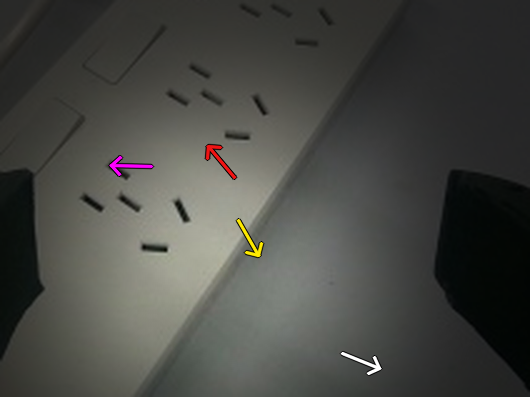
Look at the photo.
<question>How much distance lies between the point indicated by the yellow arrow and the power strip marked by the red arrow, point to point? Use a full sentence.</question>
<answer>As the crow flies, the point indicated by the yellow arrow to the power strip marked by the red arrow is 1.6 inches.</answer>
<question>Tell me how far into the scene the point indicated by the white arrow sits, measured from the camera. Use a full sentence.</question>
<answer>Seen from the camera, the point indicated by the white arrow lies at a depth of 6.9 inches.</answer>
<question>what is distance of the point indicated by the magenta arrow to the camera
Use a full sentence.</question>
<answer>The camera sees the point indicated by the magenta arrow at a depth of 6.4 inches.</answer>
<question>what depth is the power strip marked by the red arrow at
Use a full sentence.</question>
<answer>The picture puts the power strip marked by the red arrow at a depth of 6.6 inches.</answer>
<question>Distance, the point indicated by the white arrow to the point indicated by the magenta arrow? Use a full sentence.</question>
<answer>The straight-line distance between the point indicated by the white arrow and the point indicated by the magenta arrow is 4.1 inches.</answer>
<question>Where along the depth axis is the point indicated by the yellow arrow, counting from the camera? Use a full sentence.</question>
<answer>From the viewpoint of this photo, the point indicated by the yellow arrow is 7.2 inches away.</answer>
